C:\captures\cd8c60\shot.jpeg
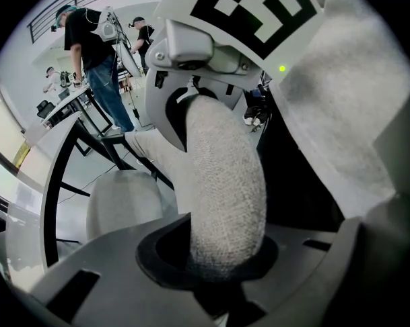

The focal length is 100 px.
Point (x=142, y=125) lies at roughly 1.31 m from the camera.
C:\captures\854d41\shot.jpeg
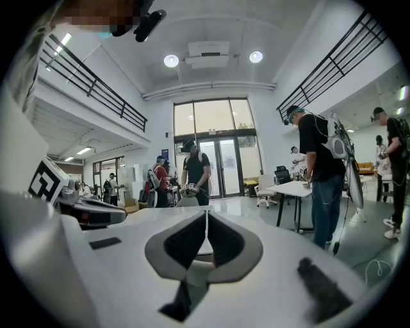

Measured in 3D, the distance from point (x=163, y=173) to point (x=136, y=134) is 2.15 m.
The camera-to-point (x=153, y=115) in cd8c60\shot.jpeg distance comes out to 0.10 m.
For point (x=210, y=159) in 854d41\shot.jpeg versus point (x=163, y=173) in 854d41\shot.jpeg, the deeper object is point (x=210, y=159) in 854d41\shot.jpeg.
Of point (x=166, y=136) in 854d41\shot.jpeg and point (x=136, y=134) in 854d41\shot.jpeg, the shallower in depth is point (x=136, y=134) in 854d41\shot.jpeg.
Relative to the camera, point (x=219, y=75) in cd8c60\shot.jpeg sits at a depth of 0.08 m.
